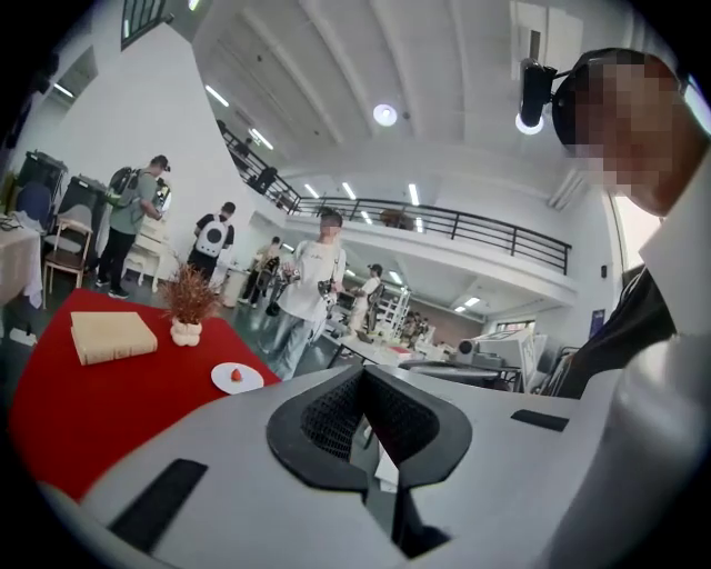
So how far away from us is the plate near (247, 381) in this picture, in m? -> Estimated at 0.392 m.
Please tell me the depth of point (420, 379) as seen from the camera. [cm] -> It's about 8.5 cm away.
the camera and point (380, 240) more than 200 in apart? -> nope
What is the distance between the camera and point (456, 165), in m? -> It's about 3.248 m away.
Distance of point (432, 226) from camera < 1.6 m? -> nope
